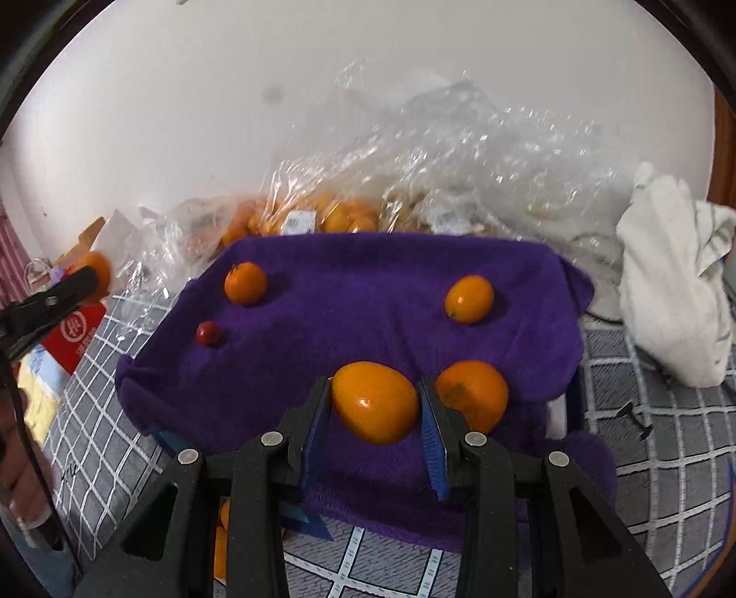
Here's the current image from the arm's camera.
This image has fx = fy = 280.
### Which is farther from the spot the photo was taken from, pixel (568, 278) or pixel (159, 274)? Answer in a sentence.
Comparing pixel (159, 274) and pixel (568, 278), the more distant object is pixel (159, 274).

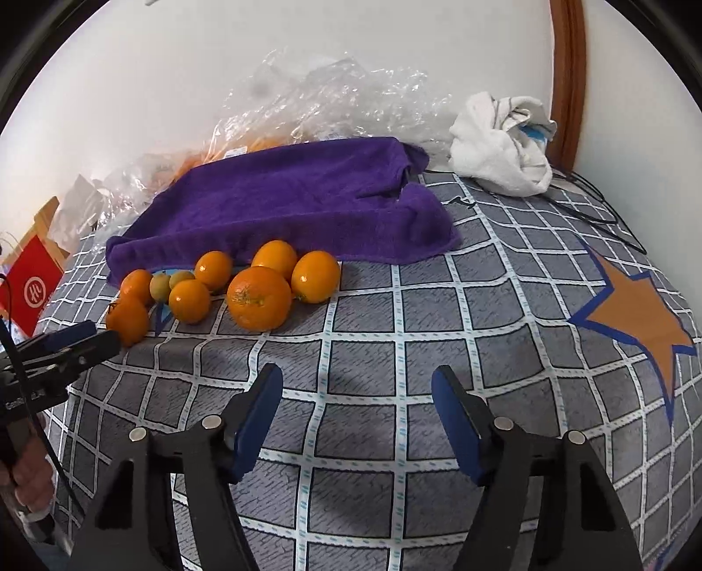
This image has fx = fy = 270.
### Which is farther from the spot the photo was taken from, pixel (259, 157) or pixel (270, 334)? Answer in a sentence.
Comparing pixel (270, 334) and pixel (259, 157), the more distant object is pixel (259, 157).

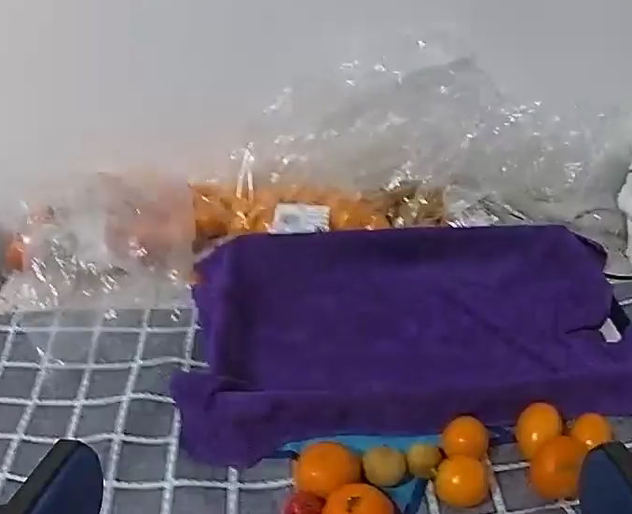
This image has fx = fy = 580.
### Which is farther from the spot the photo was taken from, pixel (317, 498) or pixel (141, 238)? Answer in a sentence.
Comparing pixel (141, 238) and pixel (317, 498), the more distant object is pixel (141, 238).

